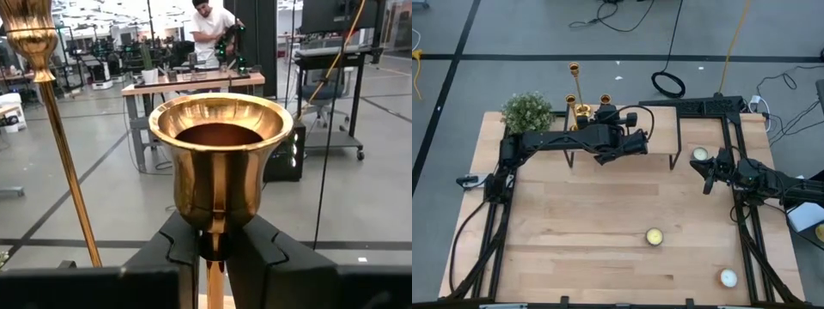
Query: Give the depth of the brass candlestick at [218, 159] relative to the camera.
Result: 0.07 m.
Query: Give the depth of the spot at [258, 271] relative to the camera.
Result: 0.06 m.
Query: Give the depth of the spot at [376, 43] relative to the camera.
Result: 2.35 m.
